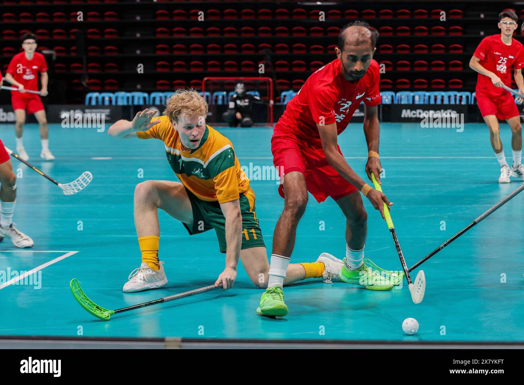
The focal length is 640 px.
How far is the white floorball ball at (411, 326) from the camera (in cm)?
306.8
